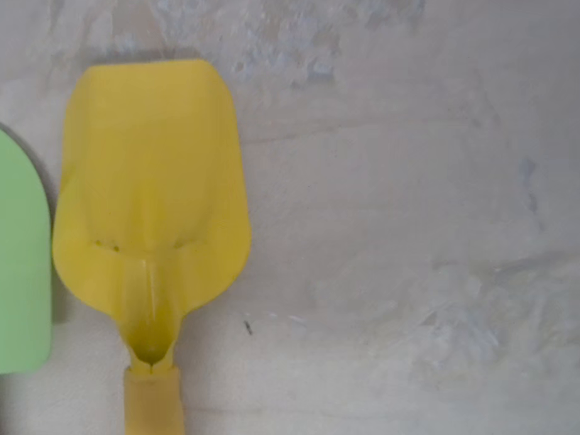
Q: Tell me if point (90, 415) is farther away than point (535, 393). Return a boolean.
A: false
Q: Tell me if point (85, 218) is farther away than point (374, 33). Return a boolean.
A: false
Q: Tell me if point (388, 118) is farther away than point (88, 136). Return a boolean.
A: true
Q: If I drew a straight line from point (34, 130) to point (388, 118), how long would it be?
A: 13.4 centimetres
